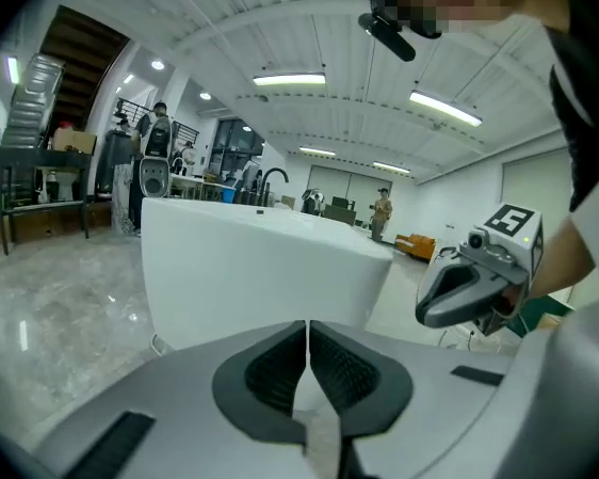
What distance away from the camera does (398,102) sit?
2086 mm

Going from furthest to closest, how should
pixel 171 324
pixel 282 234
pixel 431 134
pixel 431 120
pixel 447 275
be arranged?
pixel 431 134, pixel 431 120, pixel 171 324, pixel 282 234, pixel 447 275

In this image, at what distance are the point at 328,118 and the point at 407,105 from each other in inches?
71.10

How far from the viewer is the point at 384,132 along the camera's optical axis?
3.206 m

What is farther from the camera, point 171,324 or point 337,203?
point 337,203

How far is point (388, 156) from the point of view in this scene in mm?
4128

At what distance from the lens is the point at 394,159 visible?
4090 millimetres

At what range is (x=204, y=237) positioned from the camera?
0.345 metres

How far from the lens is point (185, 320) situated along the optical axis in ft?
1.379

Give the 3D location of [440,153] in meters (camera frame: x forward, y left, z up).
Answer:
(3.002, -3.576, 2.231)

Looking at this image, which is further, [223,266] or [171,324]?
[171,324]

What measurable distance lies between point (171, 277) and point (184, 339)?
0.243 meters

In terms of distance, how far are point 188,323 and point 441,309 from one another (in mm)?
609

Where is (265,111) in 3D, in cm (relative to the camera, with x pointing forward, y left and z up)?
(336.2, 85.3, 316.5)

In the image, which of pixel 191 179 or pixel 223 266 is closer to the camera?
pixel 223 266

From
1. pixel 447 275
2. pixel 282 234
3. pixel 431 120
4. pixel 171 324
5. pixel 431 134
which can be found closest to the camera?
pixel 447 275

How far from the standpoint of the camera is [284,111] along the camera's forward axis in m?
3.288

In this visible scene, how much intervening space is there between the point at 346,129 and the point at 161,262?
459.1 centimetres

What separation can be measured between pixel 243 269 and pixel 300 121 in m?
4.544

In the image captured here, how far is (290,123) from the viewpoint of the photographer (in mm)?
3834

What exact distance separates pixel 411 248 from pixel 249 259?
4.951 metres

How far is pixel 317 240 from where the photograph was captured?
28.8 cm

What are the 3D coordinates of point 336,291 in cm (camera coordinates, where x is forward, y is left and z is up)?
(29.7, -7.0, -10.1)
